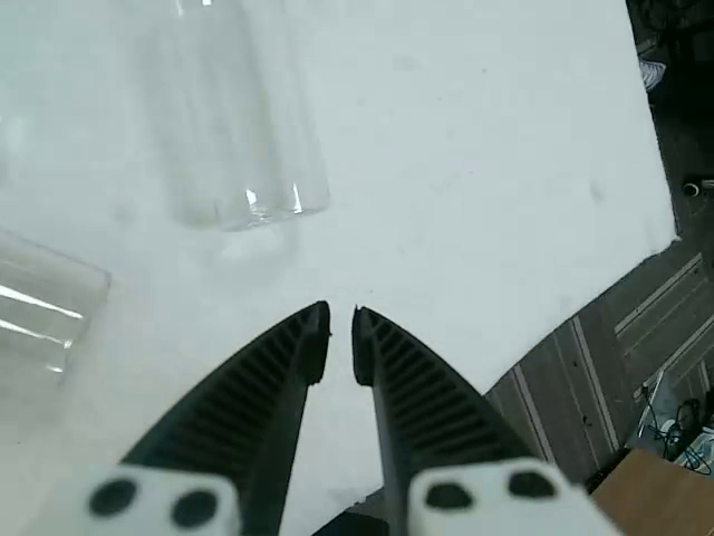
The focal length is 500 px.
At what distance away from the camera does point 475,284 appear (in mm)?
264

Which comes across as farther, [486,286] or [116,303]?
[486,286]

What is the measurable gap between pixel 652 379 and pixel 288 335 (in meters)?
1.42

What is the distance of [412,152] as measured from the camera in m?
0.24

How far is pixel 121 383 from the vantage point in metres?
0.19

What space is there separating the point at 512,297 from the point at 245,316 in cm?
14.8

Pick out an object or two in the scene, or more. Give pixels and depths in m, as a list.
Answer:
- floor (658,324): 1.303 m

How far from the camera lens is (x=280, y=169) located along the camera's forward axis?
212mm

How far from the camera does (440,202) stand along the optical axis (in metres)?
0.25

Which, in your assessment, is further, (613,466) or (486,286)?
(613,466)

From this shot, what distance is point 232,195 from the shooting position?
0.20 m

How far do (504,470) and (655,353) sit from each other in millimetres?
1427

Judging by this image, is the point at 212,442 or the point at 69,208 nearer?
the point at 212,442

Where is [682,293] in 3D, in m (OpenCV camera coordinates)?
(0.840, 0.066, 1.348)

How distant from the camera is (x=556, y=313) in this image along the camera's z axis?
29.4 centimetres

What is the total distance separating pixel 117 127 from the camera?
18.3 centimetres

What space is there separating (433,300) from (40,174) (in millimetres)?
172

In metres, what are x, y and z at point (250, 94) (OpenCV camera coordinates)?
(-0.047, -0.071, 0.205)
